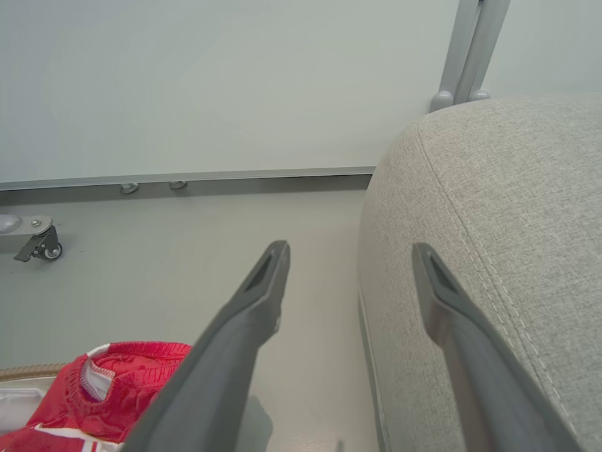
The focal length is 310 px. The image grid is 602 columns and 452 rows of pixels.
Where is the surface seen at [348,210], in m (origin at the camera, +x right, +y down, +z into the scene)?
(0.105, -0.033, 0.666)

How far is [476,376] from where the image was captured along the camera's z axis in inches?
2.36

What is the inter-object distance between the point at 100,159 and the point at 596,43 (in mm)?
937

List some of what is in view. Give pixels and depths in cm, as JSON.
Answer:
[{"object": "clothing", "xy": [126, 388], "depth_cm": 30.8}, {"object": "seat", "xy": [564, 252], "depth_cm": 14.7}, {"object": "metal leg", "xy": [38, 242], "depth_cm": 59.9}]

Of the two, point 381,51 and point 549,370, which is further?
point 381,51

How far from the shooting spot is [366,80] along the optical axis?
0.52 metres

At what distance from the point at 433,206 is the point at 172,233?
1.870 feet

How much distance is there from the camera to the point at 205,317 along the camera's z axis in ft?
1.72

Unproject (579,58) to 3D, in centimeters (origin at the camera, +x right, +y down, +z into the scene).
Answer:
(48.9, -29.6, 46.7)

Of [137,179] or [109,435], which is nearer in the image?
[109,435]

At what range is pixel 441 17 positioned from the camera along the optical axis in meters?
0.44

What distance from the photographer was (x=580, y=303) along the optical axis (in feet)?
0.43

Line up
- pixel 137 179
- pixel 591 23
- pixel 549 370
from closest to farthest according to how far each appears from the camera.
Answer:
pixel 549 370, pixel 591 23, pixel 137 179

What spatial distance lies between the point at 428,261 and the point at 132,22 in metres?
0.57

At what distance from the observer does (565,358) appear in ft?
0.40

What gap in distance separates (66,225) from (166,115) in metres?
0.35

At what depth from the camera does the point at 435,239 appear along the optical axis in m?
0.20

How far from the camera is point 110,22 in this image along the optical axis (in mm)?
468
